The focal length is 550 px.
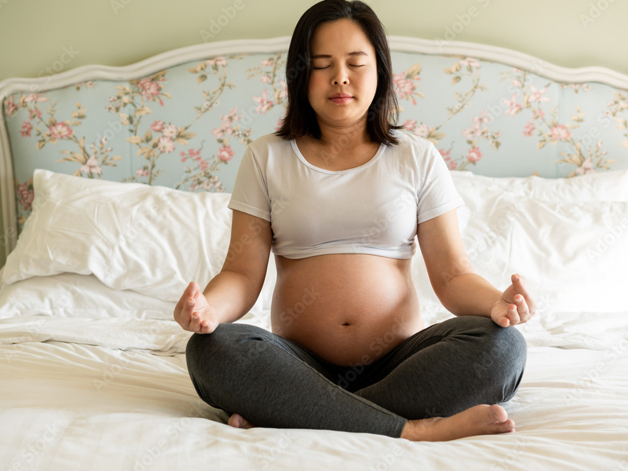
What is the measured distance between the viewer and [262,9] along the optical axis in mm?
2058

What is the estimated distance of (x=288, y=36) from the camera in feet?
6.67

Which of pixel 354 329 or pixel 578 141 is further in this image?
pixel 578 141

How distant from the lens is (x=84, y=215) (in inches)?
65.4

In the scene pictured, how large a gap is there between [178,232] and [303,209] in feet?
2.41

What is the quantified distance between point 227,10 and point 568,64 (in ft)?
4.24

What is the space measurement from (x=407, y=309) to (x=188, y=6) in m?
1.55

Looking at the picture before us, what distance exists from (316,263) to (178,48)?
1341 mm

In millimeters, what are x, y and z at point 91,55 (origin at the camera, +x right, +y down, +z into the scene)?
(-823, -666, 2043)

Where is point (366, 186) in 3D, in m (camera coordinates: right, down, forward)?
(0.10, -0.10, 1.07)

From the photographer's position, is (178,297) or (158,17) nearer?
(178,297)

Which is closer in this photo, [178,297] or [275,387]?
[275,387]

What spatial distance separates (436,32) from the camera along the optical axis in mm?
2069

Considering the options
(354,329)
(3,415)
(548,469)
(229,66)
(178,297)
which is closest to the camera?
(548,469)

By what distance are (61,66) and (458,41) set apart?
1.47m

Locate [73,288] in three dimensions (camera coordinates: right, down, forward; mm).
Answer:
(-694, 153, 1596)

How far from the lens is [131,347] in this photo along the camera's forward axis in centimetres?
127

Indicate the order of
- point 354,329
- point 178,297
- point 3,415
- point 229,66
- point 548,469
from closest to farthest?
point 548,469
point 3,415
point 354,329
point 178,297
point 229,66

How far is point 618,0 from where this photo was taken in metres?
2.07

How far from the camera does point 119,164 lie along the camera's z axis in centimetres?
200

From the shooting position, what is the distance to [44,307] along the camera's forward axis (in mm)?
1572

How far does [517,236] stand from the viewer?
5.44 ft

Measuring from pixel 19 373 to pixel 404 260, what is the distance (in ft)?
2.56
